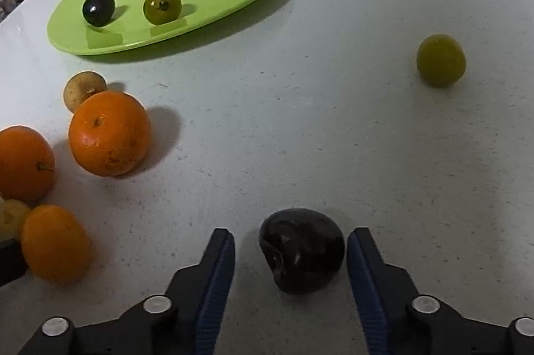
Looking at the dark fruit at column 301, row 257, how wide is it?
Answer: It measures about 2.8 centimeters.
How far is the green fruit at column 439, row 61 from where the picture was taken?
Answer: Roughly 17.2 centimeters.
